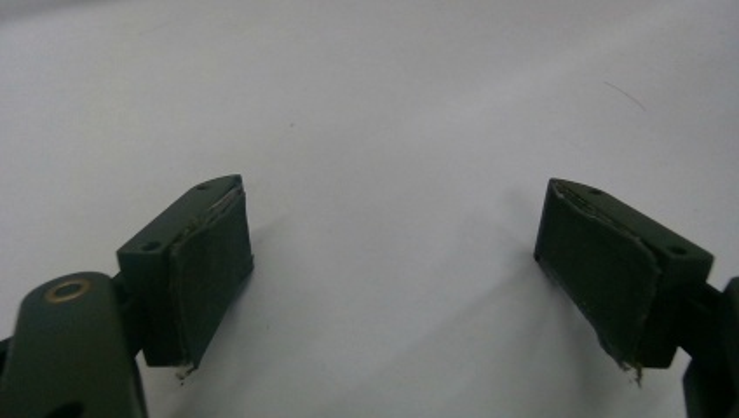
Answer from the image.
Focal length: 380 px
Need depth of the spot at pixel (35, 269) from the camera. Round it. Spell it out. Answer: Four inches.
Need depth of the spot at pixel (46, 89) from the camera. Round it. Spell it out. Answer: Six inches.
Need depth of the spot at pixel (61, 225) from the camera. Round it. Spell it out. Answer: Four inches.
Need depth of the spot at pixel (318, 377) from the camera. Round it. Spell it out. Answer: Three inches.
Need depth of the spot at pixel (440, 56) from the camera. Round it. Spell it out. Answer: Six inches.
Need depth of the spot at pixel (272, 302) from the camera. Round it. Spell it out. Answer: Four inches.
